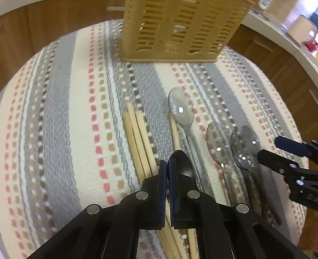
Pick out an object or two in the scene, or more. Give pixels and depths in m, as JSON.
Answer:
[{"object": "black spoon", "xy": [181, 163], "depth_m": 0.135}]

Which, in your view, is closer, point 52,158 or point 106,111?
point 52,158

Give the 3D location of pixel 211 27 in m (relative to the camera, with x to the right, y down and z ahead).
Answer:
(0.077, -0.152, 0.187)

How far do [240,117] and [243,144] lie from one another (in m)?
0.045

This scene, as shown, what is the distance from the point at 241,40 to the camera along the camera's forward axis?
43.6 cm

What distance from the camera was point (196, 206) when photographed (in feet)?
0.238

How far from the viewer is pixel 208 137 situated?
186 mm

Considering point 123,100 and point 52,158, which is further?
point 123,100

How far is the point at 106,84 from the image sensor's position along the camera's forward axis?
0.188 metres

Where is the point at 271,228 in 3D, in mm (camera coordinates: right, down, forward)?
(50, 46, 46)

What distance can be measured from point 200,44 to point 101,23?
204 mm

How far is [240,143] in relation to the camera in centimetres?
19.4

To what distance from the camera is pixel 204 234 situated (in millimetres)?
52

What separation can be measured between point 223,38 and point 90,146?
25.6cm

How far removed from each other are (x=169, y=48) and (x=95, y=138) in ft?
0.532

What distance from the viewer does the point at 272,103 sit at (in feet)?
0.862

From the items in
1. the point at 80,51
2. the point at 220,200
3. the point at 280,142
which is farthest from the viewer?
the point at 80,51

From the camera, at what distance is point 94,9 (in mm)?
268
